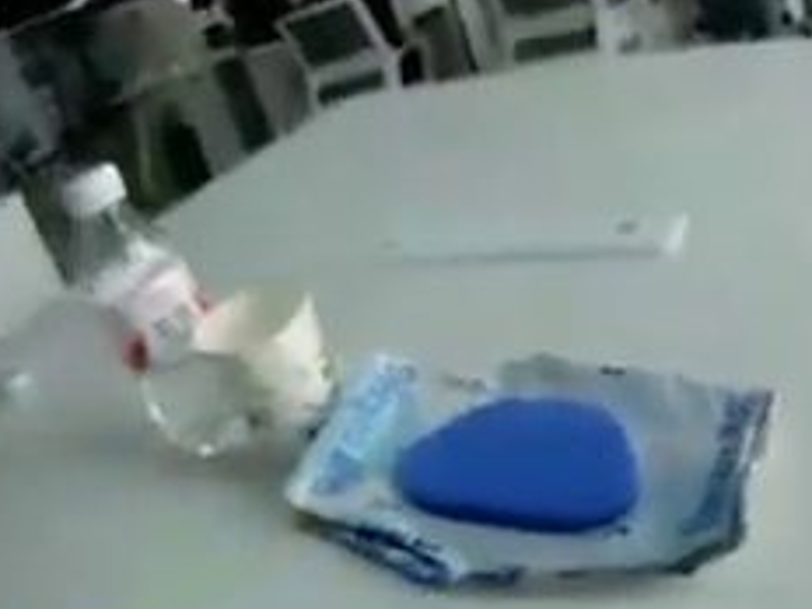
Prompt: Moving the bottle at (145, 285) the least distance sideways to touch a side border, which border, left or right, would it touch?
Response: left

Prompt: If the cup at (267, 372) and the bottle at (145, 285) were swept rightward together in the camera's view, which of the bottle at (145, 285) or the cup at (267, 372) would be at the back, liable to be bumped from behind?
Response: the bottle

